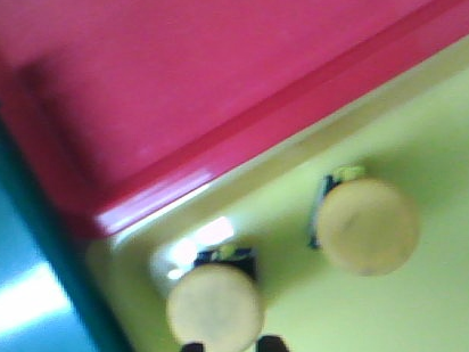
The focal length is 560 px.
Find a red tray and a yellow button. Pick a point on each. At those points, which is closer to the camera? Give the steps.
Red tray: pixel (141, 83), depth ~ 28.7 cm
Yellow button: pixel (365, 218), depth ~ 20.9 cm
Comparison: 20.9 < 28.7
Closer to the camera: yellow button
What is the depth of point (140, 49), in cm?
28.6
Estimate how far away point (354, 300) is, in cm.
28.8
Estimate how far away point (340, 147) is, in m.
0.282
